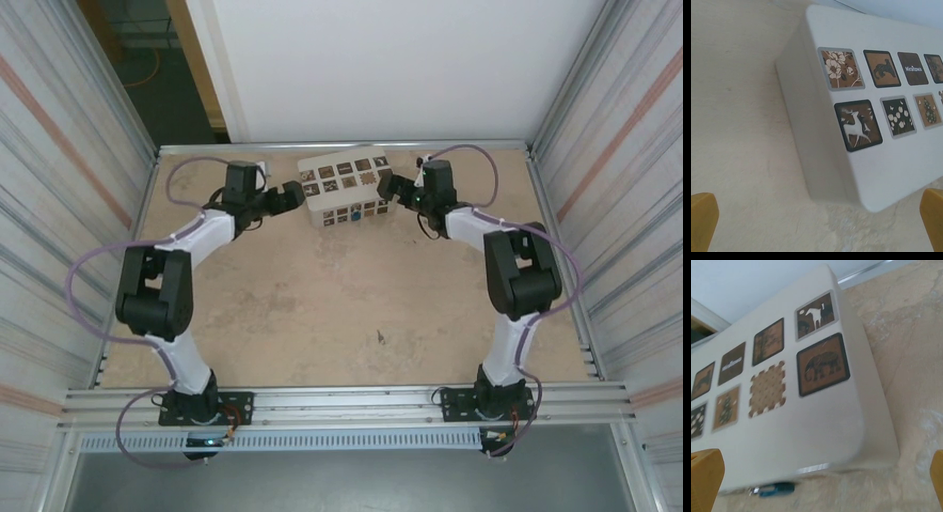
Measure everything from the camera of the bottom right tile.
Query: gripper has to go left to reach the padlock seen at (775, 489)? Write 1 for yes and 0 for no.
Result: 1
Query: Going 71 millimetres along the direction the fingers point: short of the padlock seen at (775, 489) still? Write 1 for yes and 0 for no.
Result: 0
